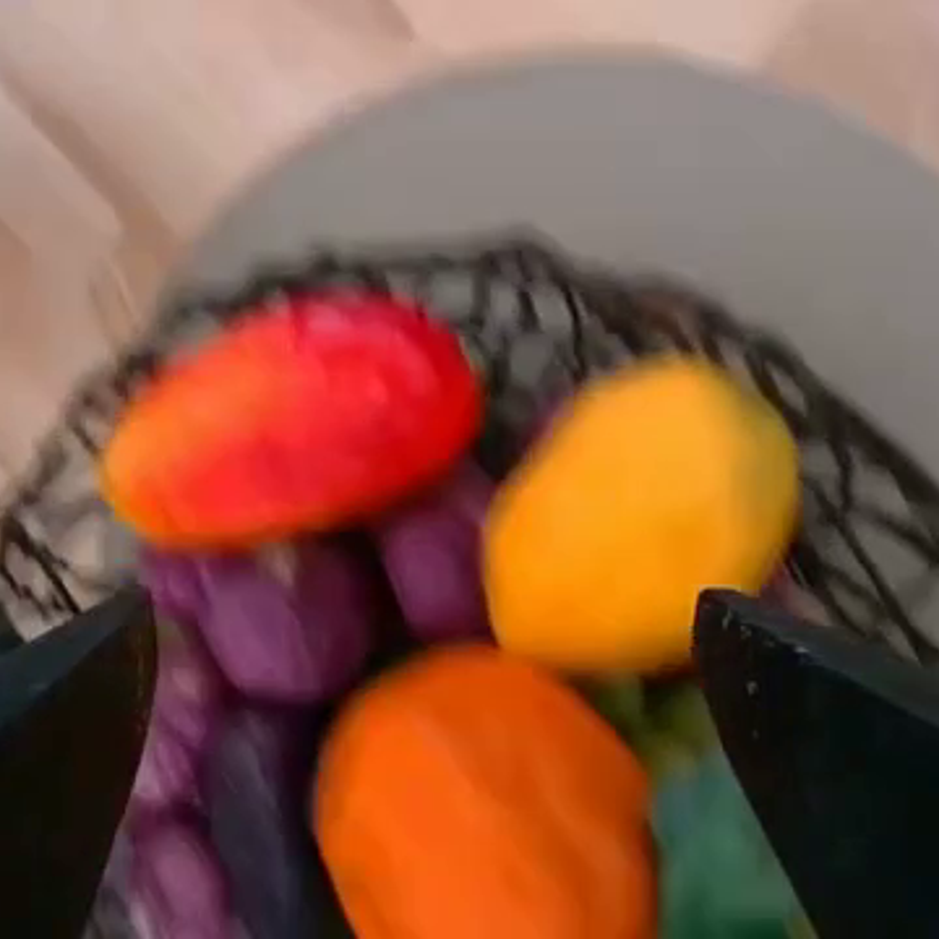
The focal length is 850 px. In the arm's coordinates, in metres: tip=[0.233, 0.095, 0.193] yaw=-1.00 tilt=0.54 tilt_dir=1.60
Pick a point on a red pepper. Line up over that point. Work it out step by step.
Red pepper: pixel (309, 418)
Going straight down, the gripper lands at: (575, 539)
Offset right in the picture: about -0.064 m
Offset up in the picture: about 0.024 m
Picture right, in the arm's axes = (cos(yaw), sin(yaw)) = (cos(-1.00), sin(-1.00)) = (0.540, -0.841)
Picture up, in the arm's axes = (-sin(yaw), cos(yaw)) = (0.841, 0.540)
Move = offset right * picture right + offset up * picture up = -0.064 * (0.540, -0.841) + 0.024 * (0.841, 0.540) = (-0.014, 0.067) m
Goal = tip + move = (0.233, 0.095) + (-0.014, 0.067) = (0.219, 0.162) m
Length of the move = sqrt((-0.014)^2 + 0.067^2) = 0.068 m
Lined up before the move (within 0.02 m)? 0.068 >= 0.02, so no
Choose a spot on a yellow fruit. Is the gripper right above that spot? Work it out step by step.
Yellow fruit: pixel (645, 507)
Going straight down, the gripper lands at: (575, 539)
Offset right in the picture: about 0.013 m
Offset up in the picture: about 0.008 m
Picture right, in the arm's axes = (cos(yaw), sin(yaw)) = (cos(-1.00), sin(-1.00)) = (0.540, -0.841)
Picture up, in the arm's axes = (-sin(yaw), cos(yaw)) = (0.841, 0.540)
Move = offset right * picture right + offset up * picture up = 0.013 * (0.540, -0.841) + 0.008 * (0.841, 0.540) = (0.014, -0.007) m
Goal = tip + move = (0.233, 0.095) + (0.014, -0.007) = (0.247, 0.088) m
Length of the move = sqrt(0.014^2 + (-0.007)^2) = 0.016 m
Lined up (within 0.02 m)? 0.016 < 0.02, so yes
